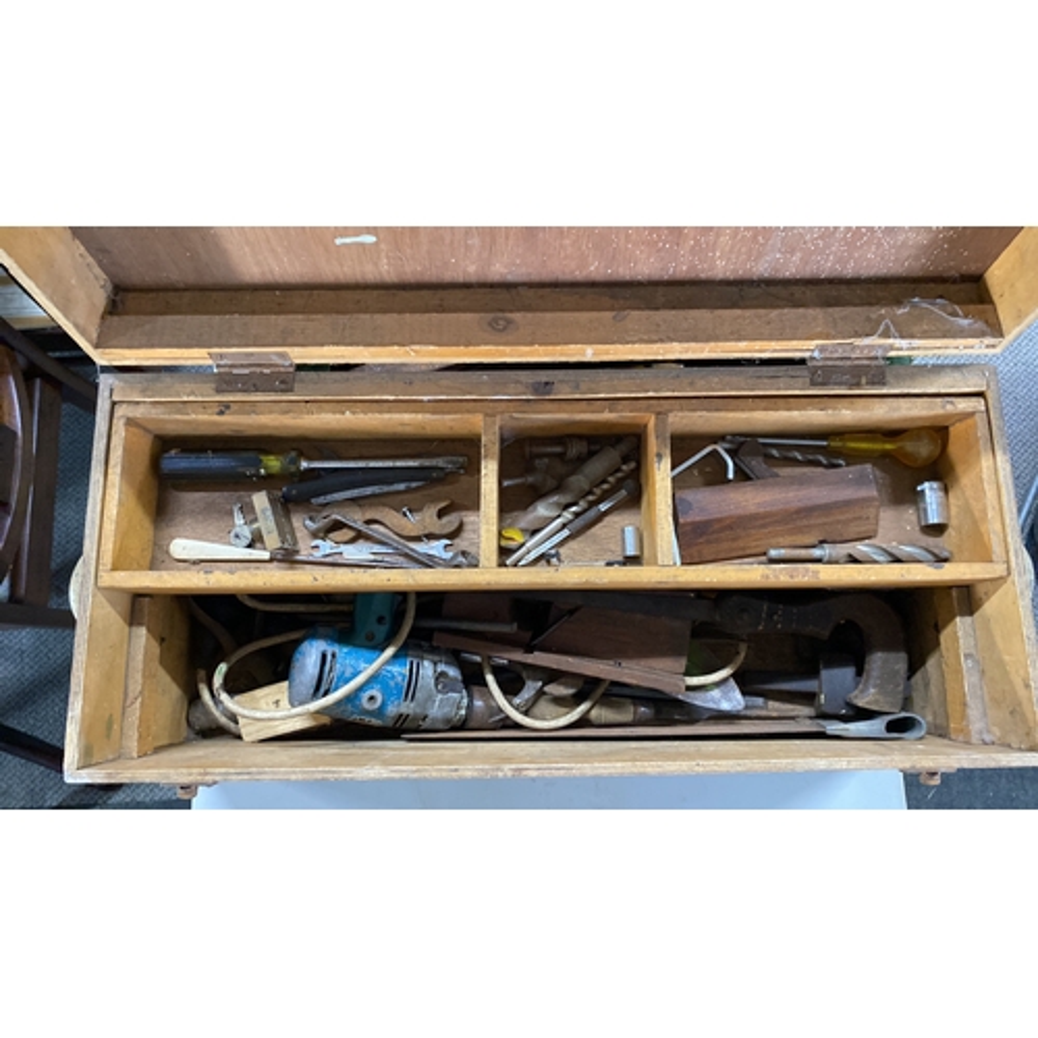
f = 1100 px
Report the longest visible dimension of the metal tool at pixel (717, 727).
42.9cm
Okay, and how long is the screwdriver at pixel (279, 463)?
26.2cm
What's the biggest dimension of the drill bit at pixel (860, 555)?
14.6cm
From where this photo was taken, how far away is the drill bit at pixel (860, 555)?
88.8cm
